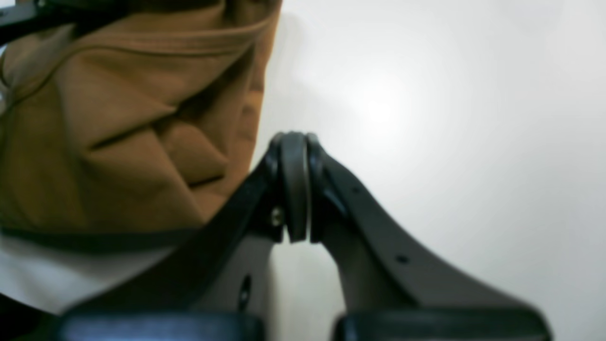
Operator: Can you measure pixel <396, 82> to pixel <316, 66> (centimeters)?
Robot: That's roughly 5.8 cm.
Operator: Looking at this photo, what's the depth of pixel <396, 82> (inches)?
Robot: Estimated at 7.3 in.
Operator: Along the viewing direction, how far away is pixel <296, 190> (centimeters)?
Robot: 9.1 cm, roughly.
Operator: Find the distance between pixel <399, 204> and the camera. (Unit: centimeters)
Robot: It's about 17.3 cm away.
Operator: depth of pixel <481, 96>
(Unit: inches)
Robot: 7.4 in, roughly.
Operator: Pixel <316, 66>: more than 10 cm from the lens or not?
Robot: Yes.
